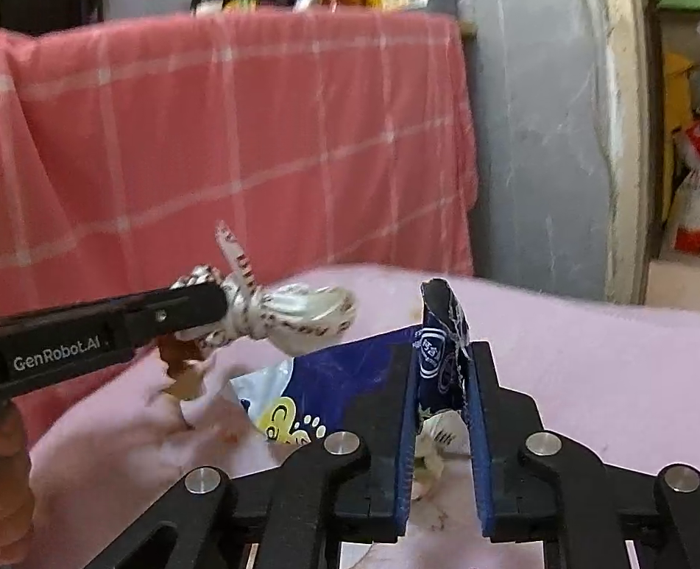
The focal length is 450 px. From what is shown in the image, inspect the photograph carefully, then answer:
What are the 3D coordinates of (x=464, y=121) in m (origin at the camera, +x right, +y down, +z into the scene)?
(0.158, -0.232, 0.600)

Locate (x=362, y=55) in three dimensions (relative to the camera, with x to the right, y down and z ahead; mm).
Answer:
(6, -237, 430)

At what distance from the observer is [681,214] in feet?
3.985

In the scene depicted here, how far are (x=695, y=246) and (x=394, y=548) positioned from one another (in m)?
1.564

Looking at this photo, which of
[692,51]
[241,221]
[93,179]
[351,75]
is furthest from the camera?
[692,51]

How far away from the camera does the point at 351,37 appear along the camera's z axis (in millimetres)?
412

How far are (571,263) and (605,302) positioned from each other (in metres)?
0.090

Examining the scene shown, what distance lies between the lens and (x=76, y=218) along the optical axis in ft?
0.897

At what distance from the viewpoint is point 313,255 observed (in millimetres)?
460

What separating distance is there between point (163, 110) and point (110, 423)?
21.6 cm

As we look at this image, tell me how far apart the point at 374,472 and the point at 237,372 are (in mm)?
218

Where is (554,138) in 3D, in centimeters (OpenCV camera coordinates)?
(30.4, -21.9, 60.5)

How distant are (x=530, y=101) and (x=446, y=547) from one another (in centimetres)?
63.5

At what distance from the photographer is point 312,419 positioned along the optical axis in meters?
0.170

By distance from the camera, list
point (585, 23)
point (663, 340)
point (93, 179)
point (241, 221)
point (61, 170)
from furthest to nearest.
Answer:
point (585, 23), point (241, 221), point (93, 179), point (61, 170), point (663, 340)

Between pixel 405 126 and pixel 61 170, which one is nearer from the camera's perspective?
pixel 61 170

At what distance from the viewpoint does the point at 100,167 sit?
0.900 ft

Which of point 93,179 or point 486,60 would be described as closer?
point 93,179

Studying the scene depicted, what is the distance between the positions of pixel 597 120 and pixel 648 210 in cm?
18.7

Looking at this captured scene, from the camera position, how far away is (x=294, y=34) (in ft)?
1.180

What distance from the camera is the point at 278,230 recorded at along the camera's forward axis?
416 millimetres

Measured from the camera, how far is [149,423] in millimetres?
248
